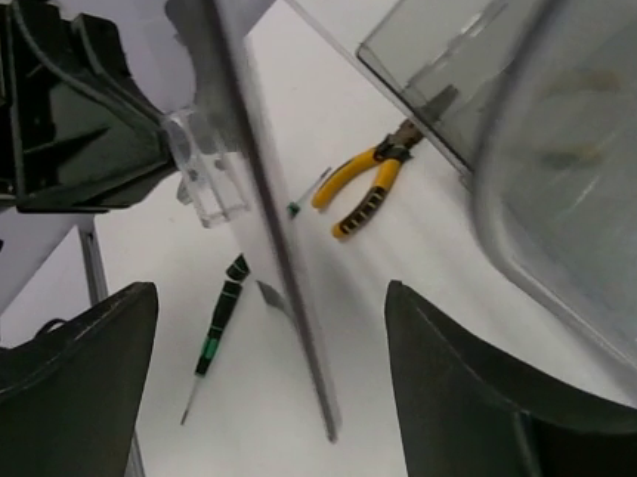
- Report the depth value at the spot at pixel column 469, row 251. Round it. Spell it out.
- Forty-three centimetres.
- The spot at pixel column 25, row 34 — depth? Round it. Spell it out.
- Twenty-five centimetres.
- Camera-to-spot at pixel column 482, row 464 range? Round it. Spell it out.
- Eight centimetres.
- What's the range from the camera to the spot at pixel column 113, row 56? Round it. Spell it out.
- Twenty-eight centimetres.
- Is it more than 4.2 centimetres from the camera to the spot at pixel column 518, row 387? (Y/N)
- Y.
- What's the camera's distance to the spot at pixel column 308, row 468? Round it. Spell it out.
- Forty-five centimetres.
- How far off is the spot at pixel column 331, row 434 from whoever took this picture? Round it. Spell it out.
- Forty-five centimetres.
